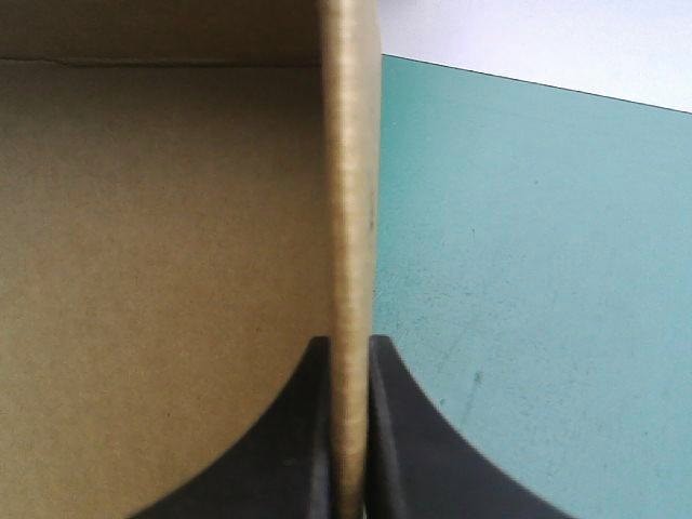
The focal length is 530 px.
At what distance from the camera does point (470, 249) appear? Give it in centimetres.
52.1 cm
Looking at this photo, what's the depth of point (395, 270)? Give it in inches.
20.3 in
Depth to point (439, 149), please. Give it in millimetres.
586 mm
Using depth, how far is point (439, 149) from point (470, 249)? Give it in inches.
5.0 in
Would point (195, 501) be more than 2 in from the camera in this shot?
yep
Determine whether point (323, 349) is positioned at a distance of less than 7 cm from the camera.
nope
